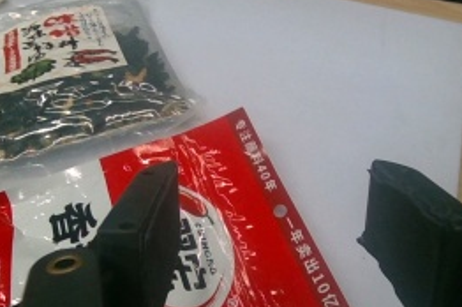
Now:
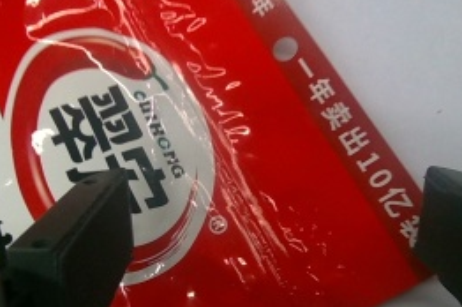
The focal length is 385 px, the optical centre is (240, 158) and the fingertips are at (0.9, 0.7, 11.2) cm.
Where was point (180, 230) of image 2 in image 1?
[211, 303]
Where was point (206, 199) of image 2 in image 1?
[227, 288]
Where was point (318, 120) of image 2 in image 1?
[293, 252]
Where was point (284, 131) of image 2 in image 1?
[274, 255]
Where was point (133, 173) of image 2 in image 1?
[189, 268]
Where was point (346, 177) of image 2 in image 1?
[304, 284]
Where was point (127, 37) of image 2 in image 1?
[194, 192]
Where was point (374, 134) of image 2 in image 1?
[322, 263]
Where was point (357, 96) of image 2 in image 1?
[315, 241]
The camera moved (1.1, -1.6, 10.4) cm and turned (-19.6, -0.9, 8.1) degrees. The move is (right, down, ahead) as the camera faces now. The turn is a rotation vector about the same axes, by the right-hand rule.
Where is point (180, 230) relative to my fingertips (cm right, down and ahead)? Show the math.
Same point in image 1: (211, 303)
Lens distortion: small
With the camera's turn undone = (211, 303) rotated by (19.6, 0.9, -8.1) degrees = (229, 167)
Disparity in y = 167 - 230 = -63 px
Pixels from centre = 167 - 158 = 9 px
Depth = (focal length * move down - pixels from centre * move ahead) / disparity = (385 * (-1.6) - 9 * 10.4) / (-63) = (-616 - 93.6) / (-63) = -709.6 / (-63) = 11.3 cm
Right of the camera = (x - centre x) * depth / focal length = (180 - 240) * 11.3 / 385 = -1.8 cm
Down from the camera = (y - centre y) * depth / focal length = (230 - 158) * 11.3 / 385 = 2.1 cm
From the fingertips = (right, down, depth) - fingertips = (-1.8, 2.1, 11.3) - (0.9, 0.7, 11.2) = (-2.7, 1.4, 0.1) cm
Between the fingers? maybe
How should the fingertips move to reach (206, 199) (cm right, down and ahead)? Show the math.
Same point in image 1: (227, 288)
Lens distortion: small
With the camera's turn undone = (227, 288) rotated by (19.6, 0.9, -8.1) degrees = (242, 152)
Disparity in y = 152 - 199 = -47 px
Pixels from centre = 152 - 158 = -6 px
Depth = (focal length * move down - pixels from centre * move ahead) / disparity = (385 * (-1.6) - (-6) * 10.4) / (-47) = (-616 - (-62.4)) / (-47) = -553.6 / (-47) = 11.8 cm
Right of the camera = (x - centre x) * depth / focal length = (206 - 240) * 11.8 / 385 = -1.0 cm
Down from the camera = (y - centre y) * depth / focal length = (199 - 158) * 11.8 / 385 = 1.3 cm
From the fingertips = (right, down, depth) - fingertips = (-1.0, 1.3, 11.8) - (0.9, 0.7, 11.2) = (-1.9, 0.6, 0.6) cm
Between the fingers? yes
